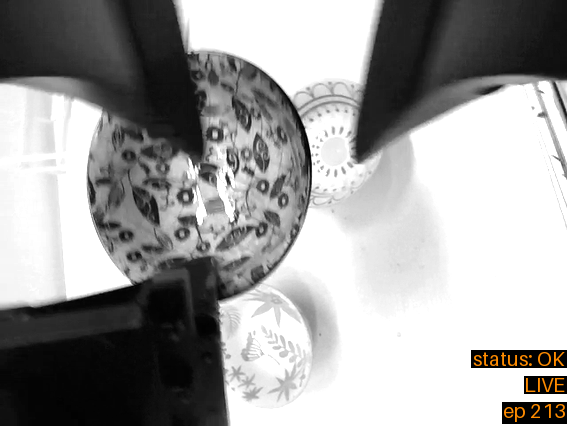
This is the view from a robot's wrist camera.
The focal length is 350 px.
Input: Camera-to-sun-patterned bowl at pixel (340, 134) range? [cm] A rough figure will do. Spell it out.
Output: thirty-six centimetres
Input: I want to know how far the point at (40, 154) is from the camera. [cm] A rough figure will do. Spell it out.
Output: sixty-five centimetres
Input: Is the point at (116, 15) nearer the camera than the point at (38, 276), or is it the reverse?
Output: the point at (116, 15)
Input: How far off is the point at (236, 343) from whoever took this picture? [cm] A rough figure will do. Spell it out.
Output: thirty-eight centimetres
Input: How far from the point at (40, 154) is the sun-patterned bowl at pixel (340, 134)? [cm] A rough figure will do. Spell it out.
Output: fifty-nine centimetres
